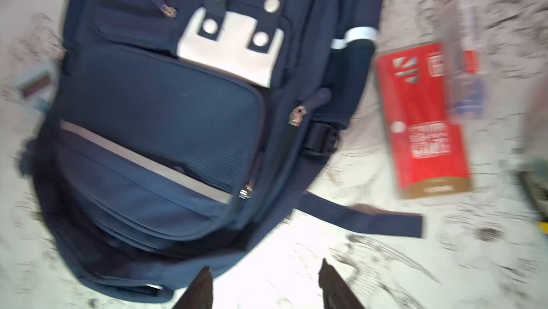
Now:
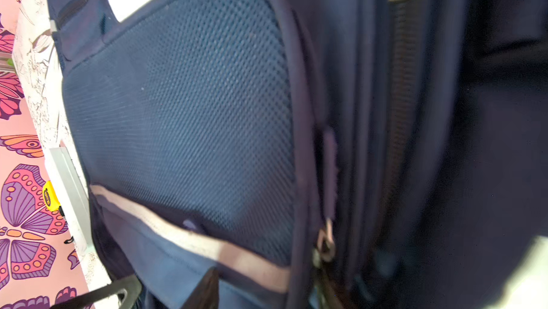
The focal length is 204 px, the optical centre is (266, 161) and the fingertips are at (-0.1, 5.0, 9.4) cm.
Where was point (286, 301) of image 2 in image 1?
[223, 209]
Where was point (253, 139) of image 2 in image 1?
[234, 144]
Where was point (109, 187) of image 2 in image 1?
[93, 130]
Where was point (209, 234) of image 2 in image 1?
[189, 176]
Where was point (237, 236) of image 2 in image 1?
[205, 179]
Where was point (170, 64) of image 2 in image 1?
[206, 97]
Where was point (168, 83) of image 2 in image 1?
[198, 101]
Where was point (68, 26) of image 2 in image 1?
[116, 16]
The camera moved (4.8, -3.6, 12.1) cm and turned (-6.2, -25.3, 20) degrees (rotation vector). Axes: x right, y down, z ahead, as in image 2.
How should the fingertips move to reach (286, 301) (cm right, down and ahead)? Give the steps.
Match in image 1: (223, 209)
Lens distortion: small
Without the rotation = (223, 209) rotated by (6.2, 25.3, -20) degrees = (328, 183)
Disparity in y = 183 − 301 = -118 px
Pixels from centre = 183 − 161 = 22 px
Depth = (focal length × move down − pixels from centre × move ahead) ÷ disparity = (204 × (-3.6) − 22 × 12.1) ÷ (-118) = (-734.4 − 266.2) ÷ (-118) = -1000.6 ÷ (-118) = 8.5 cm
Right of the camera ≈ 0.8 cm
Down from the camera ≈ 5.5 cm
From the fingertips = (right, down, depth) − fingertips = (0.8, 5.5, 8.5) − (-0.1, 5.0, 9.4) = (0.9, 0.5, -0.9) cm
Would closing now pinch that exact spot? yes
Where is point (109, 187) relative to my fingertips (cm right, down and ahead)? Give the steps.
Match in image 1: (93, 130)
Lens distortion: small
Without the rotation = (93, 130) rotated by (6.2, 25.3, -20) degrees = (206, 151)
Disparity in x = 206 − 109 = 97 px
Pixels from centre = 206 − 266 = -60 px
Depth = (focal length × move right − pixels from centre × move ahead) ÷ disparity = (204 × 4.8 − (-60) × 12.1) ÷ 97 = (979.2 − (-726)) ÷ 97 = 1705.2 ÷ 97 = 17.6 cm
Right of the camera ≈ -13.6 cm
Down from the camera ≈ 2.0 cm
From the fingertips = (right, down, depth) − fingertips = (-13.6, 2.0, 17.6) − (-0.1, 5.0, 9.4) = (-13.5, -3.0, 8.2) cm
Would closing now pinch that exact spot? no
